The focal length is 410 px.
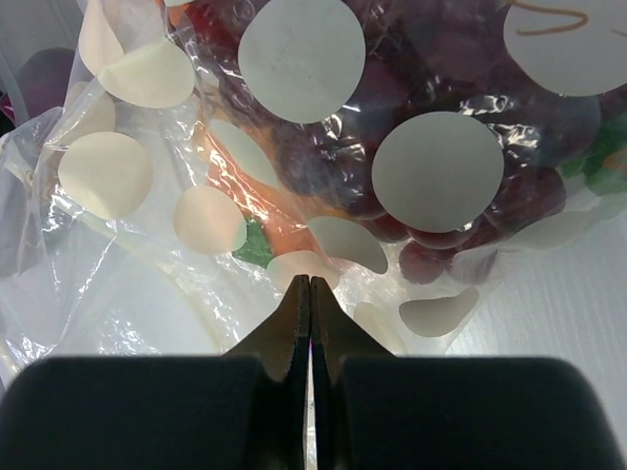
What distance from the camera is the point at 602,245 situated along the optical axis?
15.1 cm

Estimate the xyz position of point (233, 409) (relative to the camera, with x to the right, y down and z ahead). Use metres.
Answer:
(-0.006, 0.014, 0.032)

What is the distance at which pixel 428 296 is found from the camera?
0.14 m

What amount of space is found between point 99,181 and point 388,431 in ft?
0.44

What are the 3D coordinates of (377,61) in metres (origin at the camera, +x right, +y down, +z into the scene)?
(0.014, -0.038, 0.091)

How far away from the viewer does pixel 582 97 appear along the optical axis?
0.08 meters

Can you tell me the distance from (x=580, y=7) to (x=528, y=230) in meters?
0.05

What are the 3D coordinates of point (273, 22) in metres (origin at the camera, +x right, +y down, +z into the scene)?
(-0.009, -0.049, 0.094)

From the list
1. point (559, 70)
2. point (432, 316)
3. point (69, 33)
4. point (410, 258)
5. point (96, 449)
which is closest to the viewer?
point (96, 449)

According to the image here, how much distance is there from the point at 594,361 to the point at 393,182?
0.418 ft

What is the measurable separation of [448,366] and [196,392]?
0.068ft

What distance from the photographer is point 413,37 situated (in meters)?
0.09

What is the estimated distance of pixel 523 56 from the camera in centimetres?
8.5

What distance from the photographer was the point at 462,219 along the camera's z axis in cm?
10.1

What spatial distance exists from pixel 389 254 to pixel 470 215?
3.1 centimetres

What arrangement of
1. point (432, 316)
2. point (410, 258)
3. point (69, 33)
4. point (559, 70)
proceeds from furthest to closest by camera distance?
point (69, 33), point (432, 316), point (410, 258), point (559, 70)

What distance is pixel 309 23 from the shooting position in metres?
0.09

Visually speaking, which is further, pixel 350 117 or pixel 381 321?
pixel 381 321

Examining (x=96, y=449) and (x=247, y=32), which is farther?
(x=247, y=32)

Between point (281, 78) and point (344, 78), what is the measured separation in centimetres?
1.5

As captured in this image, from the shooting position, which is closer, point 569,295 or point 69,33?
point 569,295

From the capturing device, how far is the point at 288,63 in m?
0.10

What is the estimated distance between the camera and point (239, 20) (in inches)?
3.80
